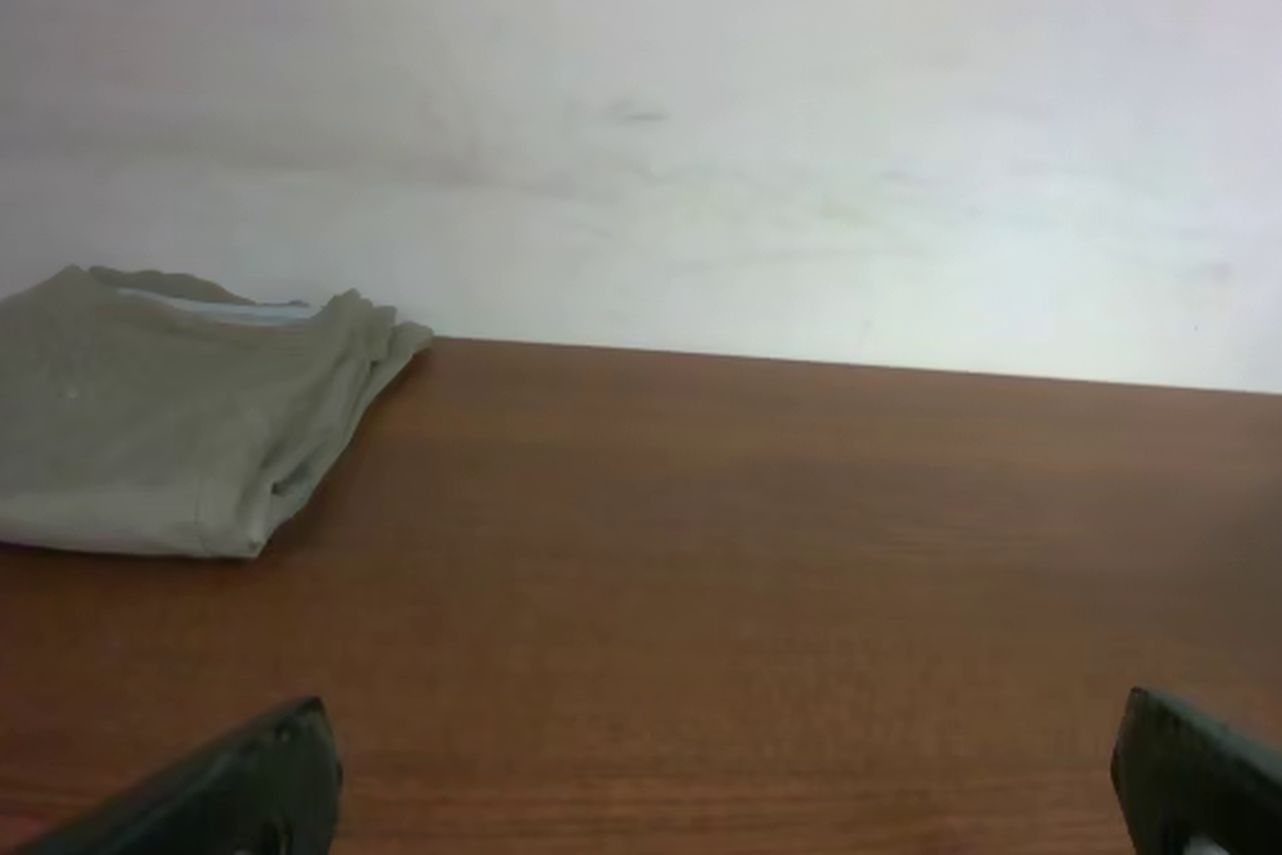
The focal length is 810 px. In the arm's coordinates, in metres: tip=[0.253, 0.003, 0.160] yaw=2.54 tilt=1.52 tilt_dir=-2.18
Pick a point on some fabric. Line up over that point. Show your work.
Fabric: at (147, 421)
Going straight down, the gripper lands: below the picture
Gap right in the picture: about -0.282 m
Gap up in the picture: about 0.288 m
Picture right, in the arm's axes = (cos(yaw), sin(yaw)) = (cos(2.54), sin(2.54)) = (-0.824, 0.566)
Picture up, in the arm's axes = (-sin(yaw), cos(yaw)) = (-0.566, -0.824)
Move = gap right * picture right + gap up * picture up = -0.282 * (-0.824, 0.566) + 0.288 * (-0.566, -0.824) = (0.069, -0.397) m
Goal = tip + move = (0.253, 0.003) + (0.069, -0.397) = (0.322, -0.394) m
Length of the move = sqrt(0.069^2 + (-0.397)^2) = 0.403 m
Lined up before the move (within 0.02 m)? 0.403 >= 0.02, so no
